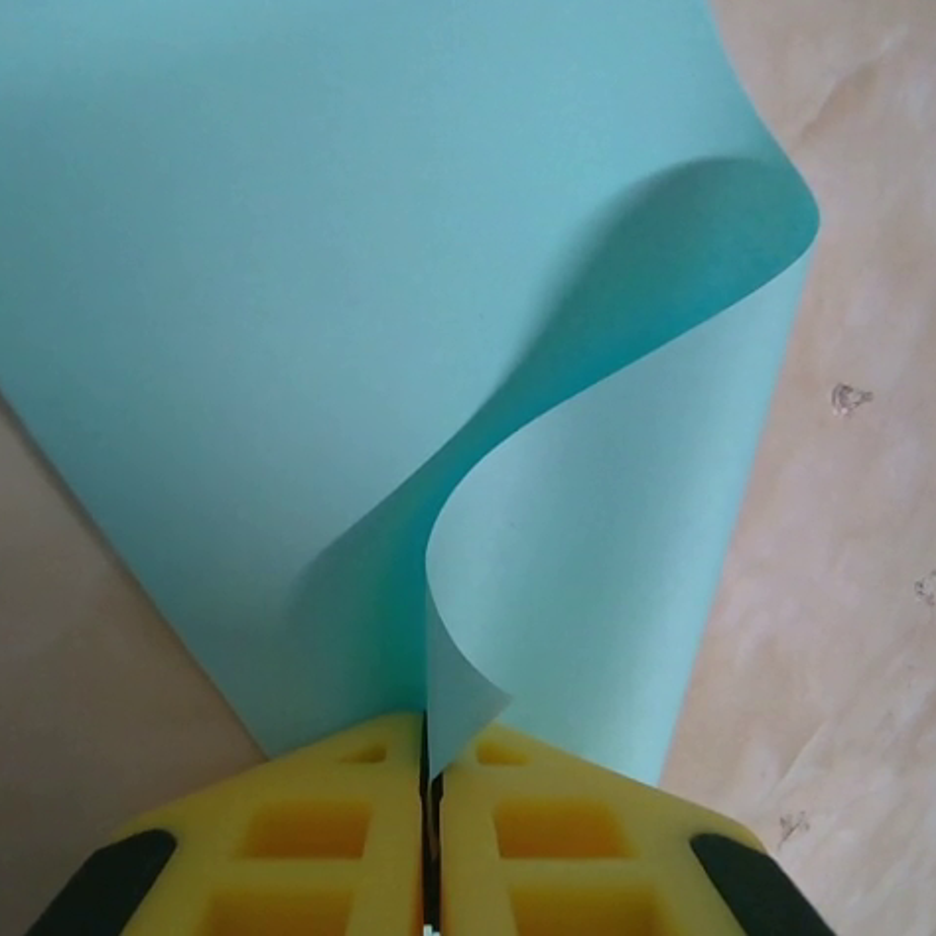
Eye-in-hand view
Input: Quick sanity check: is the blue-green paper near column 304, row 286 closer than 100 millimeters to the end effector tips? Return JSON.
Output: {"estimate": true}
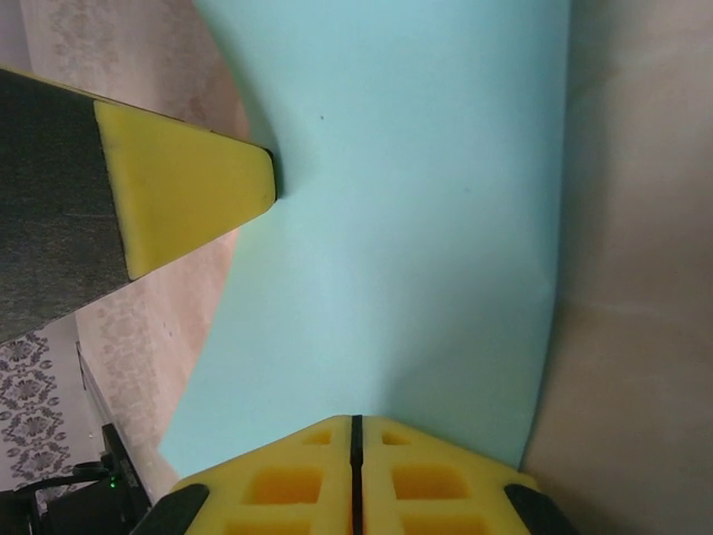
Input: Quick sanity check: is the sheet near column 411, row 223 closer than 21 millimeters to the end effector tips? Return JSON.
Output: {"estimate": false}
